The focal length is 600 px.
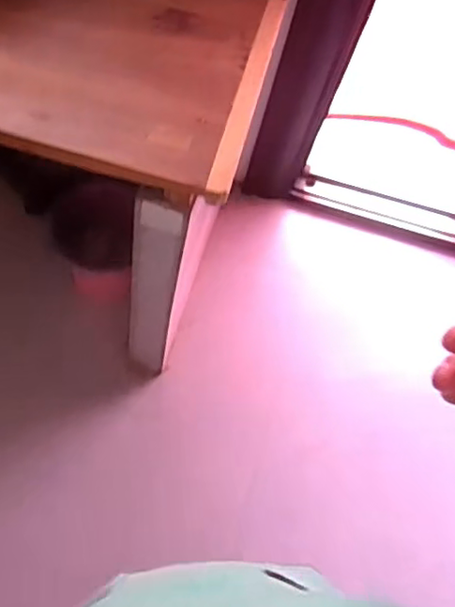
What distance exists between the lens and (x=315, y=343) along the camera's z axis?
1.47 meters

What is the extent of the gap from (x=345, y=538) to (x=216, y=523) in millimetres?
263

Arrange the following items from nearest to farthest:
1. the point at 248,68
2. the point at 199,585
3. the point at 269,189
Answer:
the point at 199,585 < the point at 248,68 < the point at 269,189

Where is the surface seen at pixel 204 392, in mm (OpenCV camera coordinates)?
(-59, 193, 1465)

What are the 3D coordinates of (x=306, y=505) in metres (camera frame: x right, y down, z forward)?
(0.153, 0.406, 1.430)

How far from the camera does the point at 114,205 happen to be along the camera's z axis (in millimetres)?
1205

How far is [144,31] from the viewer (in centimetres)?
90.2

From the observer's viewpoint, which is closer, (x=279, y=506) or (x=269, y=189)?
(x=279, y=506)

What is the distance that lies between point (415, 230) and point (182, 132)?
108.4 cm

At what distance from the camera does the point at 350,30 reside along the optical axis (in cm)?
122.9

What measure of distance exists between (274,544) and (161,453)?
0.949 feet

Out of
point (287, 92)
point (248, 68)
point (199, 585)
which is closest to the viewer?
point (199, 585)

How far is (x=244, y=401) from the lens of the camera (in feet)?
4.80

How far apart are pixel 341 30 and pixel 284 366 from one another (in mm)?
747

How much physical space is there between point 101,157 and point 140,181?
0.07 metres

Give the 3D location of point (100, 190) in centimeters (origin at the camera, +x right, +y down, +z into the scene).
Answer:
(-25.6, -22.8, 119.2)

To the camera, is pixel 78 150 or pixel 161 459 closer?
pixel 78 150

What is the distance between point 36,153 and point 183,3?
0.37 meters

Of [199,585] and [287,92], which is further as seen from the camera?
[287,92]

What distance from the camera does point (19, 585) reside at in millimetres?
1477

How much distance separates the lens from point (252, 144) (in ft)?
4.93

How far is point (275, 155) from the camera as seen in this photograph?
153.9 cm

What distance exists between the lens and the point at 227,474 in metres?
1.45
